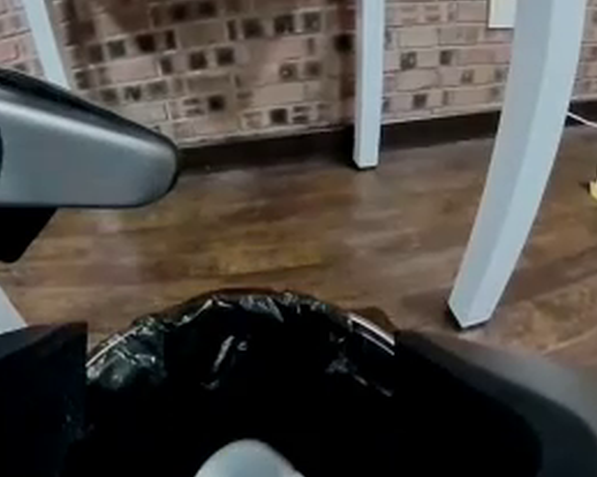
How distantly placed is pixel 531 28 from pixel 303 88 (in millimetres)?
585

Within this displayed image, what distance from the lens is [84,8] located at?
0.55 m

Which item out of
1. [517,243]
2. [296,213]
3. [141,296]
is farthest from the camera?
[296,213]

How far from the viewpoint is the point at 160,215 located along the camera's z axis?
0.75 meters

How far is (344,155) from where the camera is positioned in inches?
36.29

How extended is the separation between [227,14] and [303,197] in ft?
1.46

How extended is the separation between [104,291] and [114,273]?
0.150ft

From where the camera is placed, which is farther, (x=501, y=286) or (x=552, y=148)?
(x=501, y=286)

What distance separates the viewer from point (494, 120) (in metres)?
0.94

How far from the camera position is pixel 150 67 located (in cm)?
67.9

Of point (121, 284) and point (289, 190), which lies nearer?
point (121, 284)

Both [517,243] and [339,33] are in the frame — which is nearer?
[517,243]

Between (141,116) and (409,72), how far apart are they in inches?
26.94

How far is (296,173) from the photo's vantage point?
869mm

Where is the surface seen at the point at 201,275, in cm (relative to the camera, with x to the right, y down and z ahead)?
(-17.4, 7.1, 62.3)

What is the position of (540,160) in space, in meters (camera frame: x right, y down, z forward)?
(0.262, -0.072, 0.340)

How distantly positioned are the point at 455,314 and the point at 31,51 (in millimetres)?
1027

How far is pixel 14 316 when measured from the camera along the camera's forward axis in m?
0.44

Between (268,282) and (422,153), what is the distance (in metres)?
0.58

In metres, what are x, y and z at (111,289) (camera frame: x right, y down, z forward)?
(-0.338, 0.105, 0.591)

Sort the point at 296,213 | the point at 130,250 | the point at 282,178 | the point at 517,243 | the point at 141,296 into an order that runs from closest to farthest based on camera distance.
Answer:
1. the point at 517,243
2. the point at 141,296
3. the point at 130,250
4. the point at 296,213
5. the point at 282,178

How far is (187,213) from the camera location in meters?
0.76

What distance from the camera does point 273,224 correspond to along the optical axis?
0.72 m
